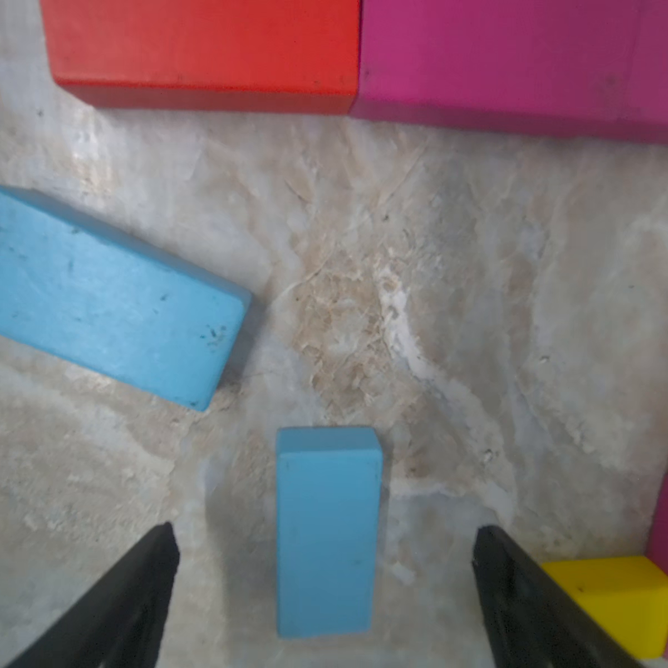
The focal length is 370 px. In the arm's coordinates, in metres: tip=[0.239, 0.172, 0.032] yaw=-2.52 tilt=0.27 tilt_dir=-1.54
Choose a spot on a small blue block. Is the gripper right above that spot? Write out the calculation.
Small blue block: pixel (327, 532)
Spot straight below the gripper: (329, 519)
Error right in the picture: about 0.000 m
Error up in the picture: about -0.004 m
Picture right, in the arm's axes = (cos(yaw), sin(yaw)) = (cos(-2.52), sin(-2.52)) = (-0.813, -0.582)
Picture up, in the arm's axes = (-sin(yaw), cos(yaw)) = (0.582, -0.813)
Move = error right * picture right + error up * picture up = 0.000 * (-0.813, -0.582) + (-0.004) * (0.582, -0.813) = (-0.002, 0.003) m
Goal = tip + move = (0.239, 0.172) + (-0.002, 0.003) = (0.237, 0.175) m
Length of the move = sqrt((-0.002)^2 + 0.003^2) = 0.004 m
Lined up (within 0.02 m)? 0.004 < 0.02, so yes
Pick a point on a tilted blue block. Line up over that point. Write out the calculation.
Tilted blue block: pixel (98, 294)
Spot straight below the gripper: (329, 519)
Error right in the picture: about -0.052 m
Error up in the picture: about 0.061 m
Picture right, in the arm's axes = (cos(yaw), sin(yaw)) = (cos(-2.52), sin(-2.52)) = (-0.813, -0.582)
Picture up, in the arm's axes = (-sin(yaw), cos(yaw)) = (0.582, -0.813)
Move = error right * picture right + error up * picture up = -0.052 * (-0.813, -0.582) + 0.061 * (0.582, -0.813) = (0.078, -0.019) m
Goal = tip + move = (0.239, 0.172) + (0.078, -0.019) = (0.317, 0.153) m
Length of the move = sqrt(0.078^2 + (-0.019)^2) = 0.080 m
Lined up already (within 0.02 m)? 0.080 >= 0.02, so no
